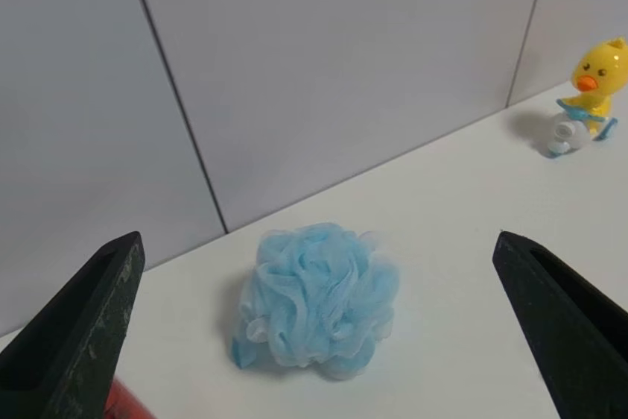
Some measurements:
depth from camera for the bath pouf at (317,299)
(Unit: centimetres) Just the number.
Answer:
38.8
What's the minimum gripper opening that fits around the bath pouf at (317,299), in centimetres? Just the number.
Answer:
13.3
